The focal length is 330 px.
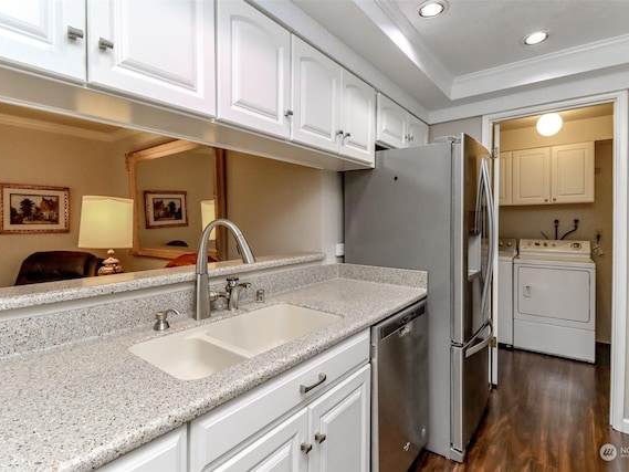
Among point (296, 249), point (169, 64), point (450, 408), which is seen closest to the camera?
point (169, 64)

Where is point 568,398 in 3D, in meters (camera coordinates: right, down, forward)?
(1.88, 1.20, 2.33)

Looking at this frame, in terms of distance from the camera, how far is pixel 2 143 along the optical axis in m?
3.27

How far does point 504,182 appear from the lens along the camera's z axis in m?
3.73

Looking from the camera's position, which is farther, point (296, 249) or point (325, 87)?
point (296, 249)

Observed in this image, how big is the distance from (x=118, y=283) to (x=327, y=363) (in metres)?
0.78

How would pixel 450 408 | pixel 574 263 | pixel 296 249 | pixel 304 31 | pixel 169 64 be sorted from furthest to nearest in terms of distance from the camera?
pixel 574 263 > pixel 296 249 > pixel 450 408 > pixel 304 31 > pixel 169 64

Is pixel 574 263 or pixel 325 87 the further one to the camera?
pixel 574 263

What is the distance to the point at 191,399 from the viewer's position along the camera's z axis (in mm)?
736

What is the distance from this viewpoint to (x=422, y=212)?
6.04 feet

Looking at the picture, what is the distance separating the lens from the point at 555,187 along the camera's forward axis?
11.2ft

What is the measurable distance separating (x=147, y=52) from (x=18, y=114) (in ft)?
11.2

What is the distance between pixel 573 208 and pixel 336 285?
3240mm

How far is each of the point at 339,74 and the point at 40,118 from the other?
3.41 m

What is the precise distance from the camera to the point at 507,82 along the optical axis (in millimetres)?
2237

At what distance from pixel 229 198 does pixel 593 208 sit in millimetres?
3826

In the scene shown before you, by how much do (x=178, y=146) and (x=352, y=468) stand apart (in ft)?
8.56

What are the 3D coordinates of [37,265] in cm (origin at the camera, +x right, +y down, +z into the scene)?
(-261, 28, 320)

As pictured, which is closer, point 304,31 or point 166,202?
point 304,31

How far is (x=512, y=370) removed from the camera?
2800 millimetres

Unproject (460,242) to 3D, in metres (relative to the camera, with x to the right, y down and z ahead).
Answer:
(0.79, 0.04, 1.72)

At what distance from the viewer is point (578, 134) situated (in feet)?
11.0

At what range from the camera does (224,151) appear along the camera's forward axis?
270 cm
